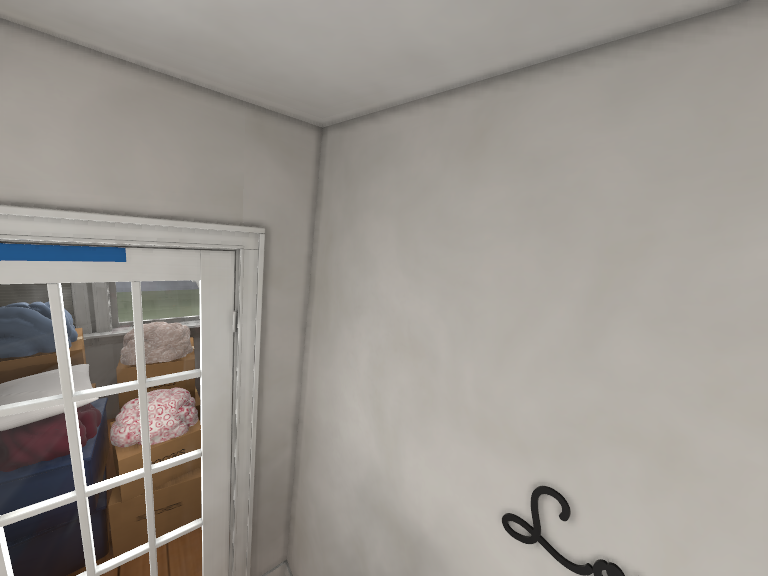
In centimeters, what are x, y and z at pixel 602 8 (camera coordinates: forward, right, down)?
(40.0, 30.2, -38.7)

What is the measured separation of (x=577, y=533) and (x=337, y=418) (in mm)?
870

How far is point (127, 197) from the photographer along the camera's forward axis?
88.7cm

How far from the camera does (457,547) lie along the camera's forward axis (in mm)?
743

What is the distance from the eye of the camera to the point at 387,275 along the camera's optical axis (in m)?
0.913

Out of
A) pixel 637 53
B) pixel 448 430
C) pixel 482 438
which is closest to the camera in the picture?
pixel 637 53

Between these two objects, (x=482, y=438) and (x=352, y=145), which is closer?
(x=482, y=438)

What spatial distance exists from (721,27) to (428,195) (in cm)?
51.5

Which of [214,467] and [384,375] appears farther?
[214,467]

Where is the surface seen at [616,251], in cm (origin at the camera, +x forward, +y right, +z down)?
(46.7, 37.5, -5.9)

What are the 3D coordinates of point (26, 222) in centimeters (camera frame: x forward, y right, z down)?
(76.8, -94.8, -17.4)

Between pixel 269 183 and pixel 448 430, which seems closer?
pixel 448 430

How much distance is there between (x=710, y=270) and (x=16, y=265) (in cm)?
149.6

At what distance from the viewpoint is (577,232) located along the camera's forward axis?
0.508m

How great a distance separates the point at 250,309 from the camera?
1.197 meters

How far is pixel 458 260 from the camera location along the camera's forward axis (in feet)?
2.308

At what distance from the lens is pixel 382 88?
2.459 ft

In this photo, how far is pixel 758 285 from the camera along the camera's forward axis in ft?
1.182

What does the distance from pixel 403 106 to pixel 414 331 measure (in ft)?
2.113

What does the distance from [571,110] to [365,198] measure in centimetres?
61.8

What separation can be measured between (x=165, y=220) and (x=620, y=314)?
1.217 meters

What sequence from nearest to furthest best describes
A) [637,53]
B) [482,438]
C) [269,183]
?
[637,53], [482,438], [269,183]

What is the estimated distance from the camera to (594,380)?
49.8 cm
